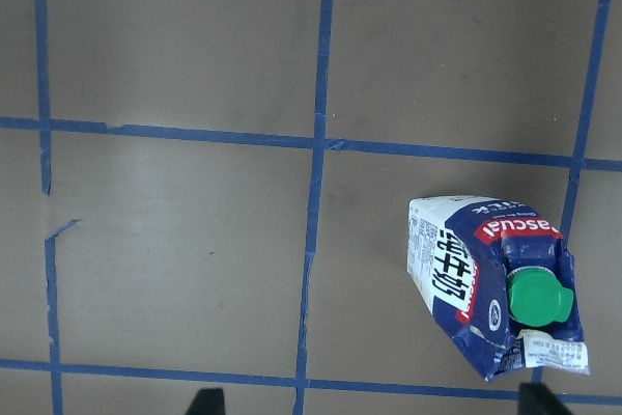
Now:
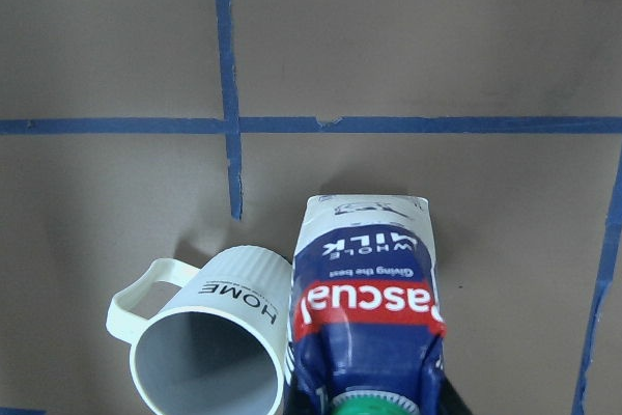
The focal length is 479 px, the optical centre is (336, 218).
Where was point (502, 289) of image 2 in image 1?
[241, 256]
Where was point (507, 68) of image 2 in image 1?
[234, 100]
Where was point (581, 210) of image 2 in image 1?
[290, 200]
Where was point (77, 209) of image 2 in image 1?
out of view
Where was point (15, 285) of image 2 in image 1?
out of view
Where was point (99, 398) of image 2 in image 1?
out of view
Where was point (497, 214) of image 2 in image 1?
[234, 200]
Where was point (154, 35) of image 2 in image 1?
out of view
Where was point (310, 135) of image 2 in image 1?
[101, 135]
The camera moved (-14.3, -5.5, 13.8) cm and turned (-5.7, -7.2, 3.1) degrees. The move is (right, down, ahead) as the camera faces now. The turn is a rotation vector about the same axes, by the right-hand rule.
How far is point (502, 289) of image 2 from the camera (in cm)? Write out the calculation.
Match in image 1: (241, 256)
Lens distortion: small
With the camera's turn undone = (241, 256) rotated by (5.7, 7.2, -3.1) degrees = (303, 211)
Parallax in x = 303 − 502 = -199 px
Pixels from centre = 303 − 336 = -33 px
Depth = (focal length × move right − pixels from centre × move ahead) ÷ parallax = (479 × (-14.3) − (-33) × 13.8) ÷ (-199) = (-6849.7 − (-455.4)) ÷ (-199) = -6394.3 ÷ (-199) = 32.1 cm
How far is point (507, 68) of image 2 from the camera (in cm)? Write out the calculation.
Match in image 1: (234, 100)
Lens distortion: small
With the camera's turn undone = (234, 100) rotated by (5.7, 7.2, -3.1) degrees = (286, 55)
Parallax in x = 286 − 507 = -221 px
Pixels from centre = 286 − 336 = -50 px
Depth = (focal length × move right − pixels from centre × move ahead) ÷ parallax = (479 × (-14.3) − (-50) × 13.8) ÷ (-221) = (-6849.7 − (-690)) ÷ (-221) = -6159.7 ÷ (-221) = 27.9 cm
